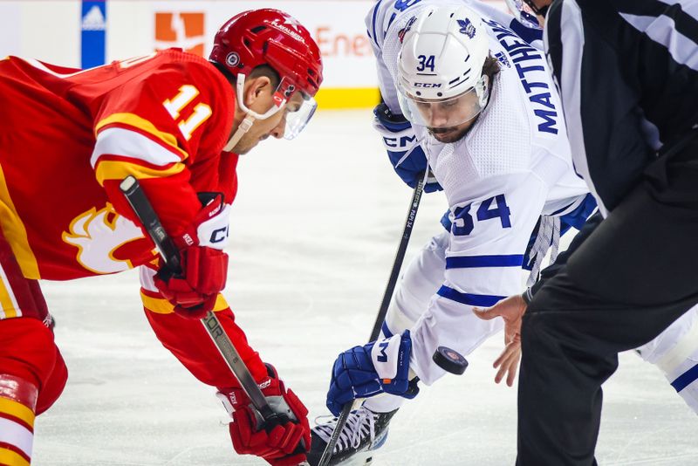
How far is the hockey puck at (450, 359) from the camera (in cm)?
1132.8
